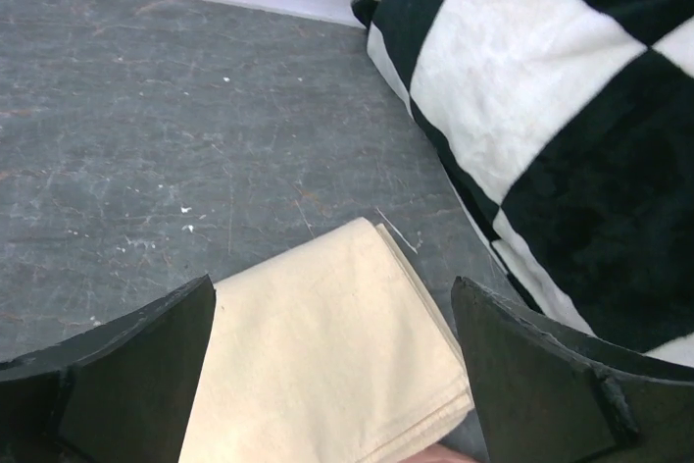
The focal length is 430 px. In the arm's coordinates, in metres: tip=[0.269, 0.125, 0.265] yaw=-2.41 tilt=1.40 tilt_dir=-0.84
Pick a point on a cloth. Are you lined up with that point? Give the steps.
Cloth: pixel (333, 391)
Spot straight below the gripper: (337, 387)
Gap right in the image ≈ -0.003 m
Gap up in the image ≈ -0.004 m
Image right, in the arm's axes = (cos(yaw), sin(yaw)) = (cos(-2.41), sin(-2.41)) = (-0.744, -0.668)
Image up, in the arm's axes = (-sin(yaw), cos(yaw)) = (0.668, -0.744)
Move = gap right * image right + gap up * image up = -0.003 * (-0.744, -0.668) + (-0.004) * (0.668, -0.744) = (0.000, 0.005) m
Goal = tip + move = (0.269, 0.125) + (0.000, 0.005) = (0.269, 0.130) m
Length of the move = sqrt(0.000^2 + 0.005^2) = 0.005 m
Lined up (within 0.02 m)? 0.005 < 0.02, so yes
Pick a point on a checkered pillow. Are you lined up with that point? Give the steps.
Checkered pillow: pixel (578, 100)
Spot straight below the gripper: (337, 387)
Gap right in the image ≈ 0.163 m
Gap up in the image ≈ 0.159 m
Image right, in the arm's axes = (cos(yaw), sin(yaw)) = (cos(-2.41), sin(-2.41)) = (-0.744, -0.668)
Image up, in the arm's axes = (-sin(yaw), cos(yaw)) = (0.668, -0.744)
Move = gap right * image right + gap up * image up = 0.163 * (-0.744, -0.668) + 0.159 * (0.668, -0.744) = (-0.015, -0.227) m
Goal = tip + move = (0.269, 0.125) + (-0.015, -0.227) = (0.254, -0.102) m
Length of the move = sqrt((-0.015)^2 + (-0.227)^2) = 0.227 m
Lined up (within 0.02 m)? 0.227 >= 0.02, so no
